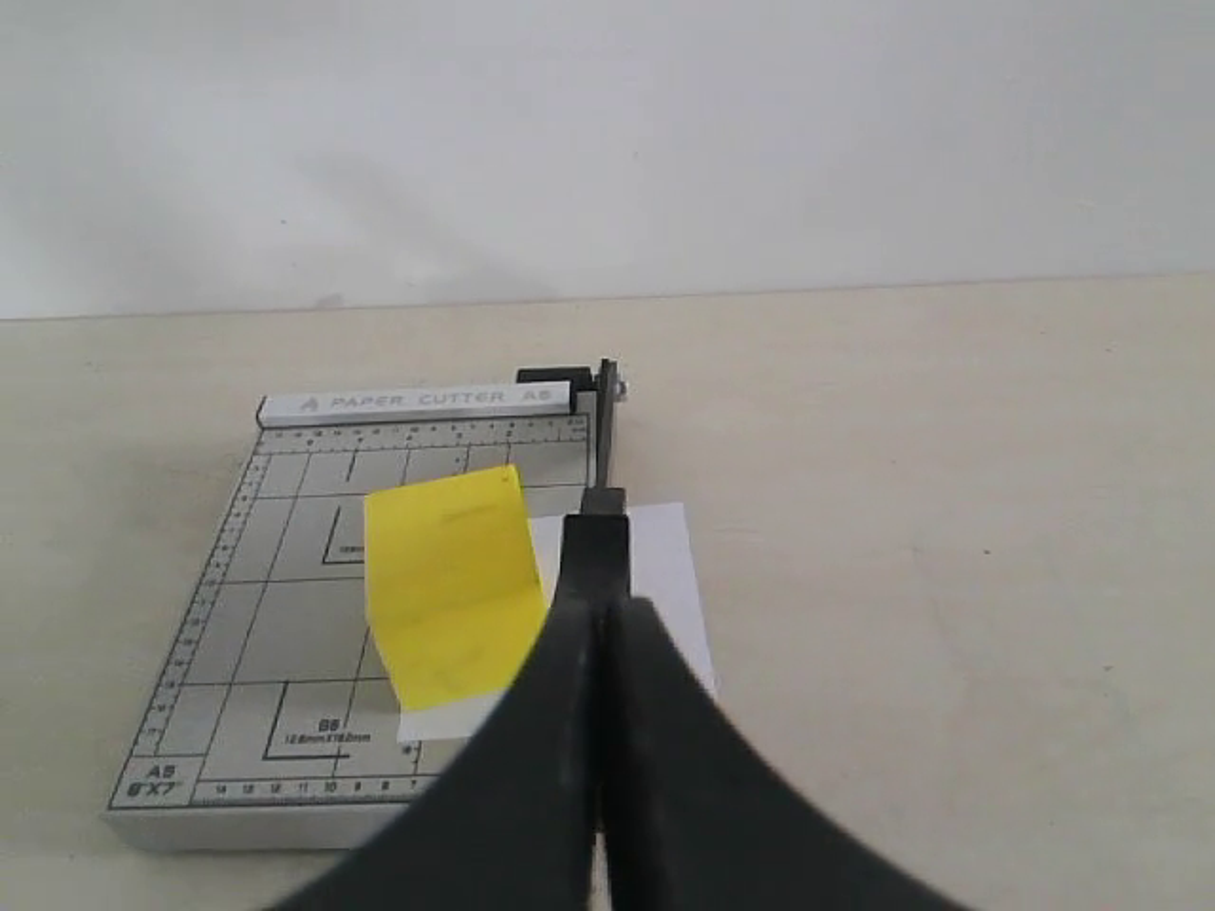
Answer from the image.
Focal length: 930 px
### Planning a pinch grasp on the paper near <452, 577>: how wide is it?
6.0 cm

### So how long's the paper near <452, 577>?
8.4 cm

### The paper near <452, 577> — depth?
32.9 cm

